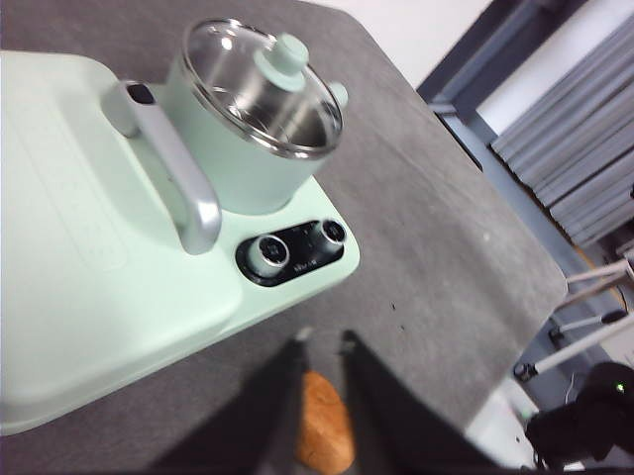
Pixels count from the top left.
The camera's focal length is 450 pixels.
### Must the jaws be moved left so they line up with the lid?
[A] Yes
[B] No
A

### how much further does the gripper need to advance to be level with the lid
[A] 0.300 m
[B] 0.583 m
A

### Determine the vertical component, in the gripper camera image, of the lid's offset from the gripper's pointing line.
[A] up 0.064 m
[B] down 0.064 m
A

